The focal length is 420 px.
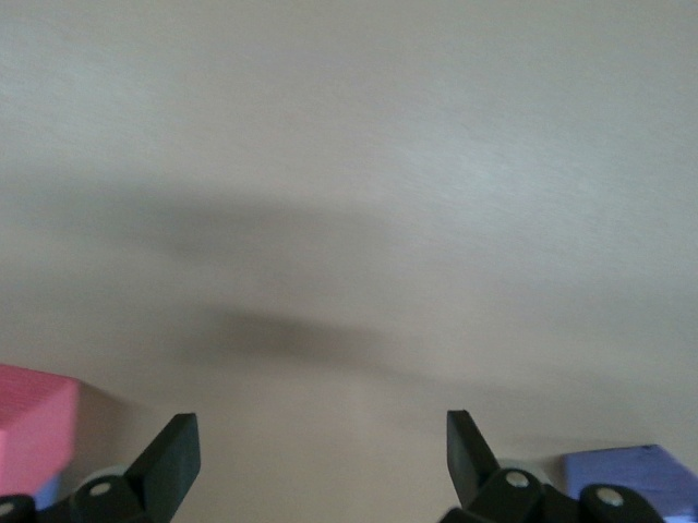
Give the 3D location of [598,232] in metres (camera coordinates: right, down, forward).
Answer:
(0.150, -0.019, 0.255)

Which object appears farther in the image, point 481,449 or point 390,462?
point 390,462

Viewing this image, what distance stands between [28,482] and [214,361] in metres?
0.121

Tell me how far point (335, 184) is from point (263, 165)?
0.044 metres

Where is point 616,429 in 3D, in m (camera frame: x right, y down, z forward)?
(0.176, 0.111, 0.277)

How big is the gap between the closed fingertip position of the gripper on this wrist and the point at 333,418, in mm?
118

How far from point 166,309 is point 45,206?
9.4 centimetres

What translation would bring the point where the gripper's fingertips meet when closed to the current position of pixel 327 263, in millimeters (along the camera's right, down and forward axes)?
(-4, -60, 94)

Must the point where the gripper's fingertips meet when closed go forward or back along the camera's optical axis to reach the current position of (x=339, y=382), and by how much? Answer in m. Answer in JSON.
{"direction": "forward", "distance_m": 0.107}

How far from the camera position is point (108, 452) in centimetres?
27.7

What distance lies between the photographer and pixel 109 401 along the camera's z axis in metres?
0.271

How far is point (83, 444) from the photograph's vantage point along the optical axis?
0.276 m

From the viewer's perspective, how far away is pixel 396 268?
0.849 feet

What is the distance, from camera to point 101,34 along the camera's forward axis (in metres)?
0.237

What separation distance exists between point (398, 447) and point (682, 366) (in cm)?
19.0

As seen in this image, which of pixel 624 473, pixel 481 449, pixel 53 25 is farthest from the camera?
pixel 624 473

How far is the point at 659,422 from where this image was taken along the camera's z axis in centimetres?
27.6

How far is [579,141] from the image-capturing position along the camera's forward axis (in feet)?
0.810

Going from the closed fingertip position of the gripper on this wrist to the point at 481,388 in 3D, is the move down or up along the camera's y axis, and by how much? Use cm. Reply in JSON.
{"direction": "down", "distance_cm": 2.1}

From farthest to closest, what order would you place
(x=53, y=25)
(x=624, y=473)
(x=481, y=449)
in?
(x=624, y=473) → (x=53, y=25) → (x=481, y=449)

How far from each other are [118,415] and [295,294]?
0.142 m

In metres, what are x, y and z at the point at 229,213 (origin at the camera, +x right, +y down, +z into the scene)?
(-0.073, -0.030, 0.253)

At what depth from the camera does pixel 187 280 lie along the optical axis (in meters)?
0.259

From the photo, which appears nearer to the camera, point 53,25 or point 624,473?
point 53,25

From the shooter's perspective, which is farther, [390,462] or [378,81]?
[390,462]

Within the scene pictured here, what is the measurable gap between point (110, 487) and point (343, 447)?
19.5 centimetres

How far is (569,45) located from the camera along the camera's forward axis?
0.238m
